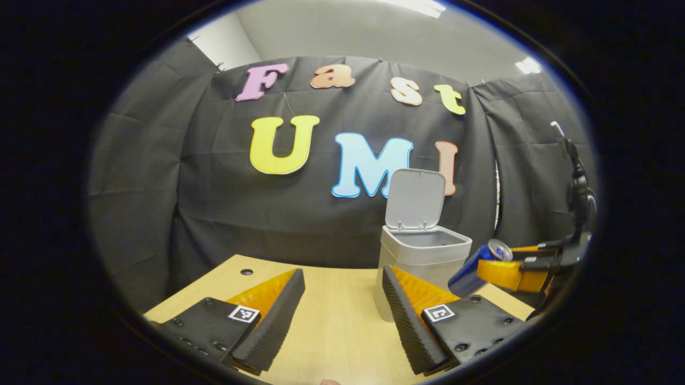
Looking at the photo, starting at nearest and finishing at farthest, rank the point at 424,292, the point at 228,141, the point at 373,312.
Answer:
the point at 424,292
the point at 373,312
the point at 228,141

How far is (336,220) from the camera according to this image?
79.9cm

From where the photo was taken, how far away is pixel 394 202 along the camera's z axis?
546 mm

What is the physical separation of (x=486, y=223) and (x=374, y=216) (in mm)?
846

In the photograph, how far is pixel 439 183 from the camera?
1.838ft

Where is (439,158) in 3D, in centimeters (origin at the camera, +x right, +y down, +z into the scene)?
(56.1, -26.2, 84.4)

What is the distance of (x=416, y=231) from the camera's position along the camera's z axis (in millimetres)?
532

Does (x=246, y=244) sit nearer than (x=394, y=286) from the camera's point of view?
No

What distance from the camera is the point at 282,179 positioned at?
0.778 meters

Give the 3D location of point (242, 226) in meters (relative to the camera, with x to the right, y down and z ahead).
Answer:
(-0.520, 0.164, 0.777)

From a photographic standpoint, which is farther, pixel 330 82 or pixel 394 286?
pixel 330 82

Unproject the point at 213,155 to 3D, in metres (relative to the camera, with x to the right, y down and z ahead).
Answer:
(-0.714, -0.272, 0.733)

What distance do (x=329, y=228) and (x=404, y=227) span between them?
0.372m

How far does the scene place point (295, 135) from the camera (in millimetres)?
781

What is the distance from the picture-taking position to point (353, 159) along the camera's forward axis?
2.548 feet

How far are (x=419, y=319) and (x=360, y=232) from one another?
0.756m

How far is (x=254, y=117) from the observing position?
755 mm

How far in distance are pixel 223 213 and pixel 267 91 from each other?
0.833 m

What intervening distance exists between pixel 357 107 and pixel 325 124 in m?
0.215

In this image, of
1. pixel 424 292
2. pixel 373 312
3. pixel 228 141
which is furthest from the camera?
pixel 228 141

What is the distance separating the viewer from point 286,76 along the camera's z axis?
753 mm

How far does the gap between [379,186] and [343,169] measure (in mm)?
190
